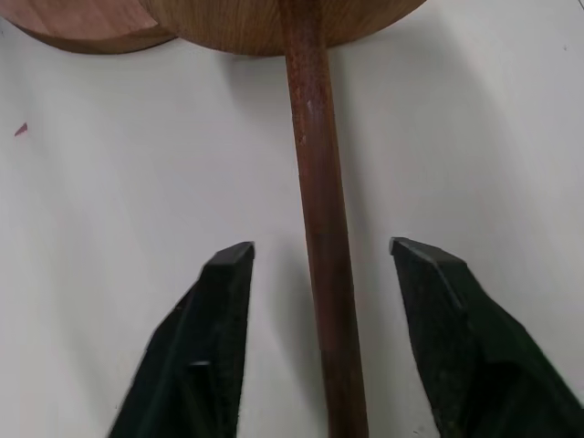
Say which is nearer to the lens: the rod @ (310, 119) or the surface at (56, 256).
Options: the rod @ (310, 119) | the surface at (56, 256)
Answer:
the rod @ (310, 119)
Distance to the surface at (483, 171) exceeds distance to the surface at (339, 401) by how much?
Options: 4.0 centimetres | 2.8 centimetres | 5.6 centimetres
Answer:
4.0 centimetres
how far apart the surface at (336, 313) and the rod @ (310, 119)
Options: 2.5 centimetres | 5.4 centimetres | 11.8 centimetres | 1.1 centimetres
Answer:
5.4 centimetres
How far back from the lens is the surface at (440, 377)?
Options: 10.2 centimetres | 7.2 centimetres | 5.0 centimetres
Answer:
7.2 centimetres
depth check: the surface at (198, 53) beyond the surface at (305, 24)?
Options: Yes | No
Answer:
Yes
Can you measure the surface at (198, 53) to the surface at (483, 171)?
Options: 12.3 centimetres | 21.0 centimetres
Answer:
12.3 centimetres
